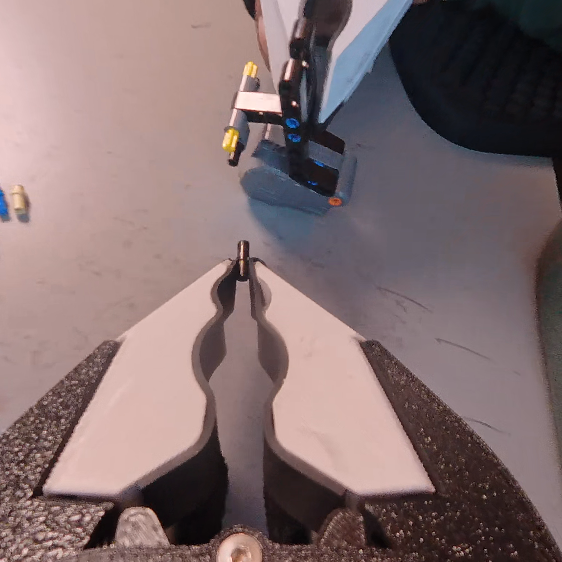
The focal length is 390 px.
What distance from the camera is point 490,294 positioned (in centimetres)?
24.1

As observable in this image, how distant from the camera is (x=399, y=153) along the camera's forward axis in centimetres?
26.3

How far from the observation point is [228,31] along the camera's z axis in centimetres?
25.3

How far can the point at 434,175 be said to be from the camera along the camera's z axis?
0.874ft

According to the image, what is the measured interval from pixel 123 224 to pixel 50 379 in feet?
0.24

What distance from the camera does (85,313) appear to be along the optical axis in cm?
15.5

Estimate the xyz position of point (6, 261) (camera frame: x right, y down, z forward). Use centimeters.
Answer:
(-11.2, -0.7, 15.2)

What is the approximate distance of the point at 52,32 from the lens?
0.675ft

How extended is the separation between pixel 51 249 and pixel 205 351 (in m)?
0.11

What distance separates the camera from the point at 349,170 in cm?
20.3

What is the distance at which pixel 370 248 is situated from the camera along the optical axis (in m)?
0.22

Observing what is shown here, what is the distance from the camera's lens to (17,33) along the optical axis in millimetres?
198

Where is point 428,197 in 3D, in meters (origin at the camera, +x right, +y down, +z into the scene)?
(0.089, -0.050, 0.256)

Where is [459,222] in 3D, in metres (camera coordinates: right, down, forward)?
(0.108, -0.034, 0.257)
